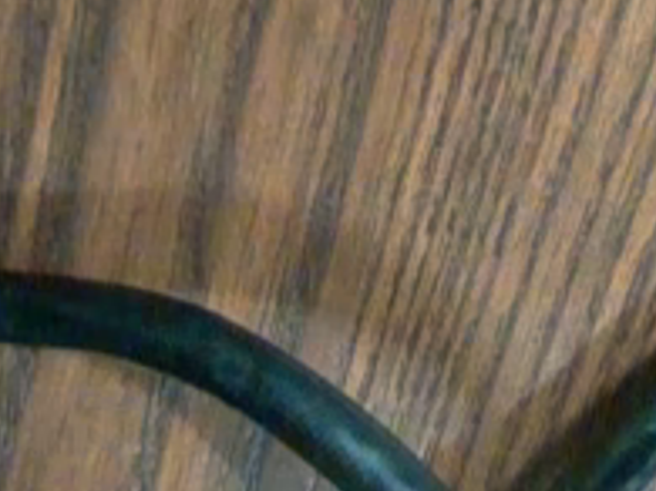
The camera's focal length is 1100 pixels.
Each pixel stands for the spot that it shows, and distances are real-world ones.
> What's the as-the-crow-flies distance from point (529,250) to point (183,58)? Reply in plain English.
Estimated: 3.0 cm.
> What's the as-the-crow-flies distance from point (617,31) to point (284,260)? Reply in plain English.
Estimated: 3.1 cm.
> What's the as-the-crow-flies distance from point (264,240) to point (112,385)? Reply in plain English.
Estimated: 1.8 cm.
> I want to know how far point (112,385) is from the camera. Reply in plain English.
Point (112,385) sits about 9.1 cm away.
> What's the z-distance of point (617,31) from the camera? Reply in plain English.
I'd say 7.8 cm.
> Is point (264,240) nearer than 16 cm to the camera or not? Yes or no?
yes
